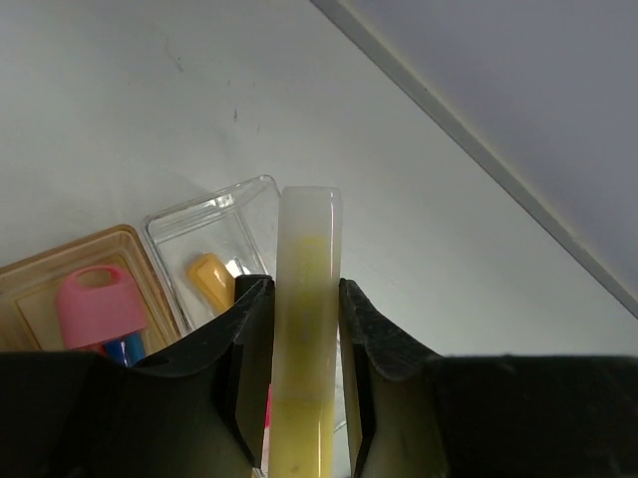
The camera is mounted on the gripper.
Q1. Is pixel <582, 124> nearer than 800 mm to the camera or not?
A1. Yes.

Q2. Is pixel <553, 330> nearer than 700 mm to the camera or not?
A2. Yes.

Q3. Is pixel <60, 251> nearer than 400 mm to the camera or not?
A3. Yes.

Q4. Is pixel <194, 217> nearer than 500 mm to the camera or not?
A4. Yes.

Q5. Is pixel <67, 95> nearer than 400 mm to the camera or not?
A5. Yes.

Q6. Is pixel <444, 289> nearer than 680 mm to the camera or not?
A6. Yes.

